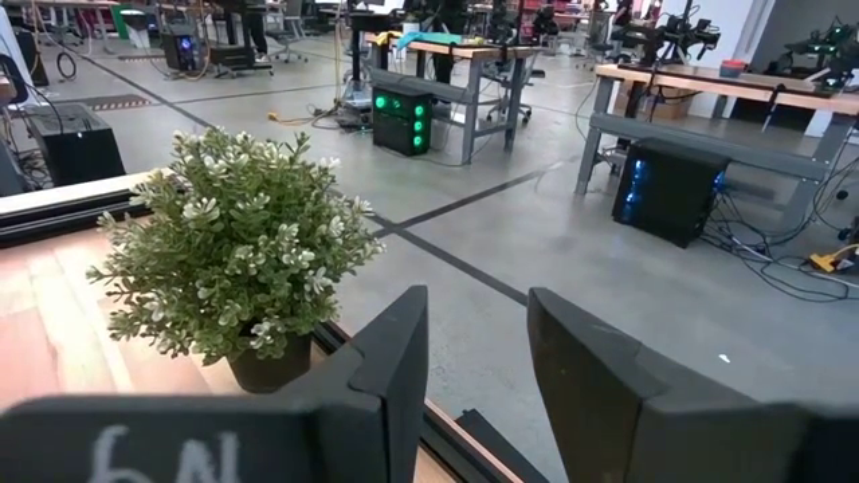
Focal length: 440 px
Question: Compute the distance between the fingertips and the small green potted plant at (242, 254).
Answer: Around 20.0 centimeters.

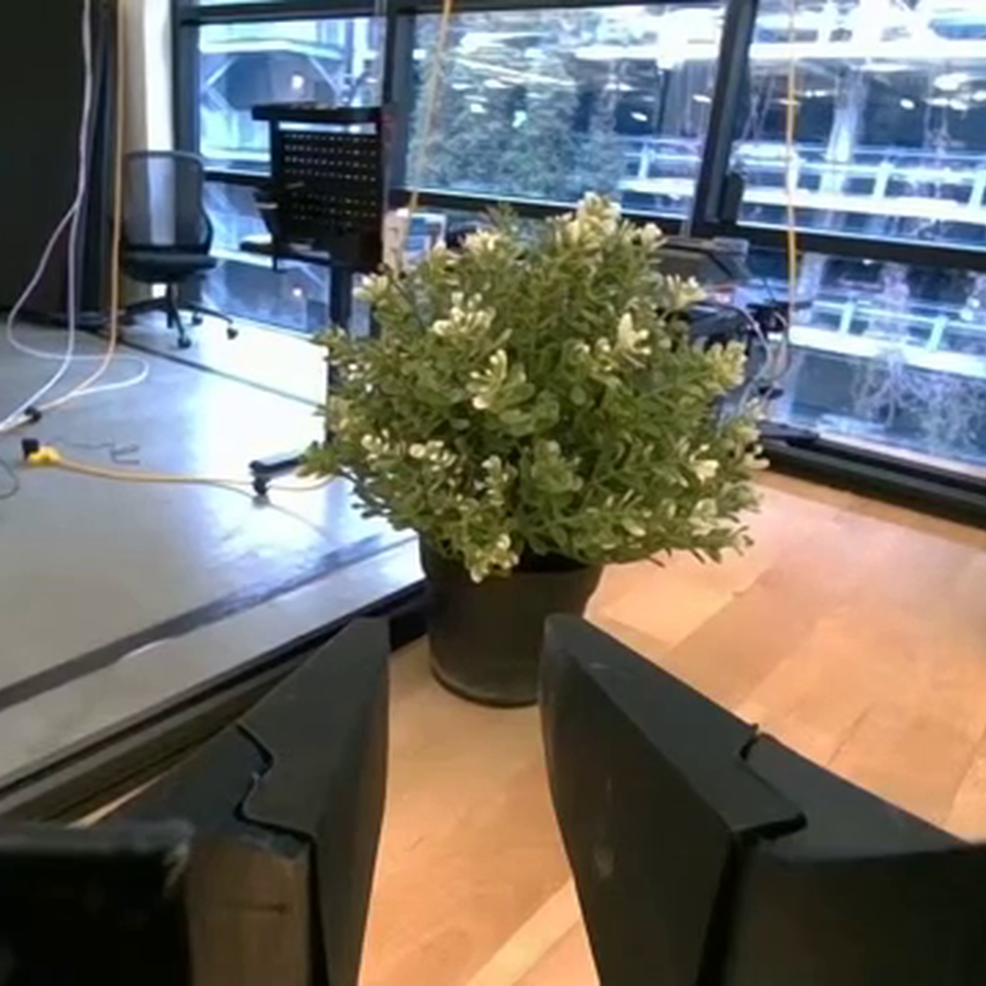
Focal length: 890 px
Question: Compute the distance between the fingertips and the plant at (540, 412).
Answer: Around 21.7 centimeters.

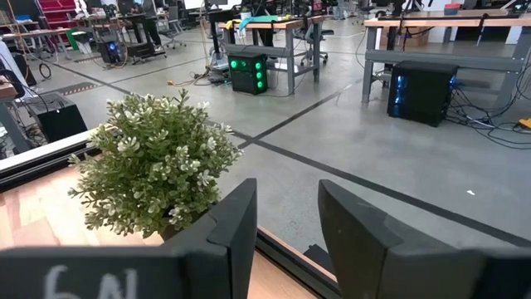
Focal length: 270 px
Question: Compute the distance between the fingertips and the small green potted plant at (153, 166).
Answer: Around 20.1 centimeters.

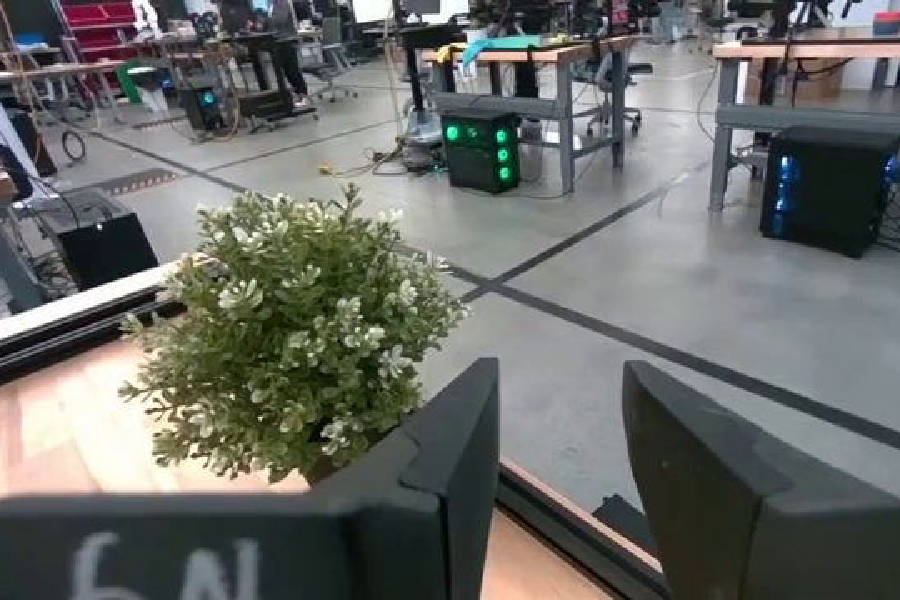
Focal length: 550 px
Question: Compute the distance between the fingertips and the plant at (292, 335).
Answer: Around 20.3 centimeters.

